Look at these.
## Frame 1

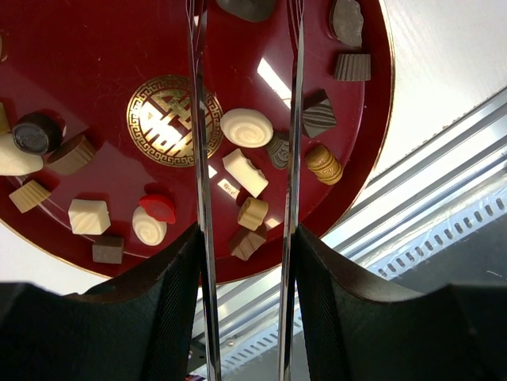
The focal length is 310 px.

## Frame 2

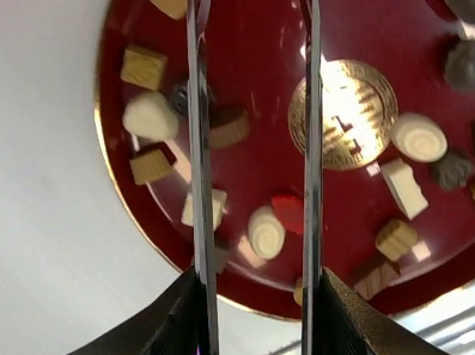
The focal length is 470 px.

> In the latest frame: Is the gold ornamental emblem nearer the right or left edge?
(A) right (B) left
A
